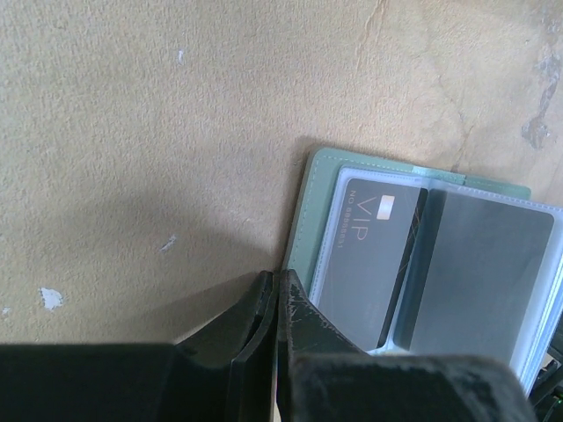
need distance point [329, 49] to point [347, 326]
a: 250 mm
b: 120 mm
b

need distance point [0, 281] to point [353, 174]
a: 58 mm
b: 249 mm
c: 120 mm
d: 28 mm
c

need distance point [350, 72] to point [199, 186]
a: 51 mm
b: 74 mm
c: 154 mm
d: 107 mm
b

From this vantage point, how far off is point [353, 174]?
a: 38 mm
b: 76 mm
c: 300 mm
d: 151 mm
d

